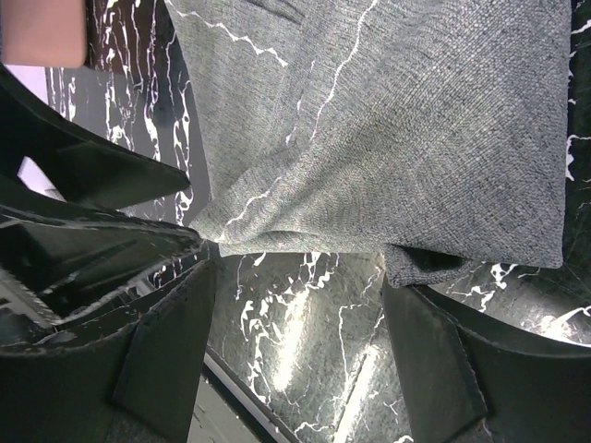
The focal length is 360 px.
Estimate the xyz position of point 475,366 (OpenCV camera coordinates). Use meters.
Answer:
(0.034, 0.028, 0.070)

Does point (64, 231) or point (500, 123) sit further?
point (64, 231)

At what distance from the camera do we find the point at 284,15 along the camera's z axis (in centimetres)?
20.1

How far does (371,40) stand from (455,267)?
0.10m

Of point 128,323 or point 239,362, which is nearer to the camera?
point 128,323

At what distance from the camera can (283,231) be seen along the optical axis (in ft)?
0.66

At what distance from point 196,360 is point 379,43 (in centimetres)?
14.8

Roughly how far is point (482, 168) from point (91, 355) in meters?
0.12

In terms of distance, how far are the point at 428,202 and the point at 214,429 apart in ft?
1.13

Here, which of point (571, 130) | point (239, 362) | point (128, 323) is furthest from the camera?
point (239, 362)

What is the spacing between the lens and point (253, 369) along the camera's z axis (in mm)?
302

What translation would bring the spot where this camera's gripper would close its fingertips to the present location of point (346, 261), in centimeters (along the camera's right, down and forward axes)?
(3.0, 0.2, 6.3)

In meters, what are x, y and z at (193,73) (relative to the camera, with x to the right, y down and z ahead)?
(-0.076, -0.109, 0.257)

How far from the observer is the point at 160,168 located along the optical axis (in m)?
0.23

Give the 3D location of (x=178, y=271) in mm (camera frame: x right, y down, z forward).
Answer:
(-120, 46, 359)

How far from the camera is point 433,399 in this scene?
0.09 meters

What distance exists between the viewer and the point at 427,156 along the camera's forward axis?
0.430ft

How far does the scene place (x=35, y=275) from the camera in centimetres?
16.9

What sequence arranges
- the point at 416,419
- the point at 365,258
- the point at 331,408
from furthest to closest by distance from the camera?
the point at 331,408
the point at 365,258
the point at 416,419

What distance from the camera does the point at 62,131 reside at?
19.6cm

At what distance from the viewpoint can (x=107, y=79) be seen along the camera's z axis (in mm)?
385

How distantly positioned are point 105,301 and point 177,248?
0.05m

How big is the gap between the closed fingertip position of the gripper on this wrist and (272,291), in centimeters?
12.0

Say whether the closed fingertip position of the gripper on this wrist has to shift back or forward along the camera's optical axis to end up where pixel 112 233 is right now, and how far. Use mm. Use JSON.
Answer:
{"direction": "forward", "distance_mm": 25}

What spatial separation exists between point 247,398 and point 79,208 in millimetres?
226

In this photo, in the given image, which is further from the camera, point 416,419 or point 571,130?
point 571,130

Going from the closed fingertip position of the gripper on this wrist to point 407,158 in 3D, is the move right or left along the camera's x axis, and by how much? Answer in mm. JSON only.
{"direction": "right", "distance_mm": 43}
